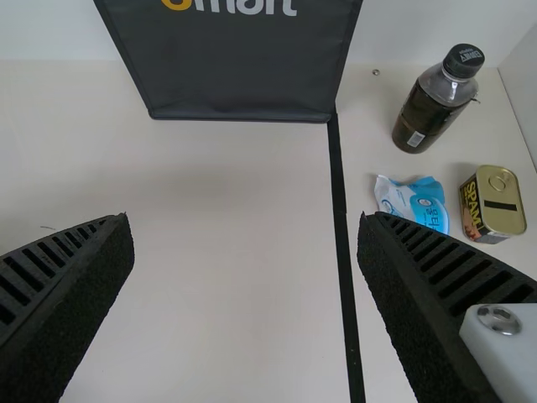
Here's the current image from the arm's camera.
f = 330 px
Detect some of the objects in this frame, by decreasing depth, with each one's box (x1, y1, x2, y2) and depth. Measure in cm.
spam can: [459, 165, 527, 244]; 43.0 cm
blue and white packet: [374, 175, 449, 234]; 41.4 cm
dark plastic bottle: [392, 44, 485, 154]; 40.8 cm

